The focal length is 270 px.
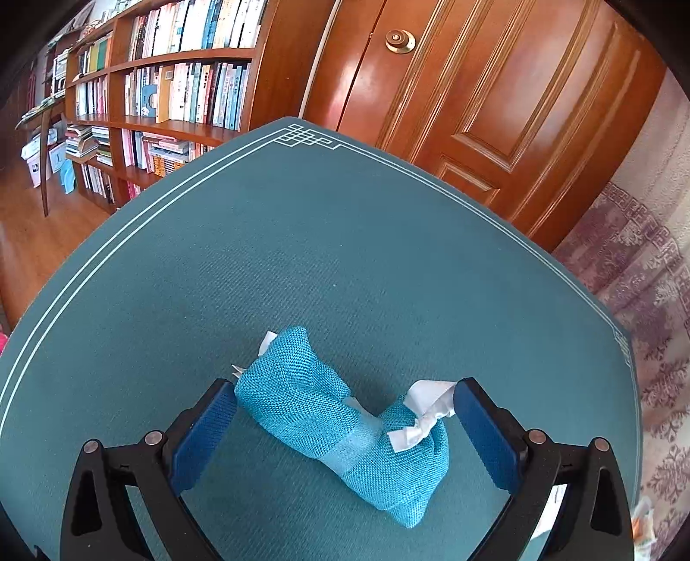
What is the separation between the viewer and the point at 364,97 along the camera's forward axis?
0.539 metres

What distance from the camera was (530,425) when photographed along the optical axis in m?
0.155

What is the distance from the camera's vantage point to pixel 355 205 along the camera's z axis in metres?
0.234

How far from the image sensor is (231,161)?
0.231 metres

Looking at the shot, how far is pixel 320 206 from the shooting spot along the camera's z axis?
22.0cm

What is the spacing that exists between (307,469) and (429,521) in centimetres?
7.7

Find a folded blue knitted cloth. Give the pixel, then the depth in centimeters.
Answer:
(340,427), 9.5 centimeters

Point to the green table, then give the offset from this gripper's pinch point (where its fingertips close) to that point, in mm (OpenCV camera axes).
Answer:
(345, 242), offset (-1, -82, 73)

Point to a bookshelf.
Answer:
(173,95)

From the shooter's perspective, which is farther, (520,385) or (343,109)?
(343,109)

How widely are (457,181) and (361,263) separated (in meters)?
0.594

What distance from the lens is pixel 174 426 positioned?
2.72 inches

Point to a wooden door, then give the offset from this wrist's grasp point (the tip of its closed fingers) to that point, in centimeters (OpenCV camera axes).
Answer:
(475, 99), offset (31.1, -52.8, 31.5)

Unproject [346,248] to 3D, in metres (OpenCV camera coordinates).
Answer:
(0.000, -0.041, 0.200)

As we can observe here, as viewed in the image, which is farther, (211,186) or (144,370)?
(211,186)

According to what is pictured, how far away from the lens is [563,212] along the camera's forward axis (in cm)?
53.3

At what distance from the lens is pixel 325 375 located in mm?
108

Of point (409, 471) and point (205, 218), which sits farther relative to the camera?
point (205, 218)

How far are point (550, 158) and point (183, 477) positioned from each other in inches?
32.49

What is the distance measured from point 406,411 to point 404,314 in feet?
0.273

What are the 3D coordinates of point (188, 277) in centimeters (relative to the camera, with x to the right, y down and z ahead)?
(-10.3, -1.7, 15.0)
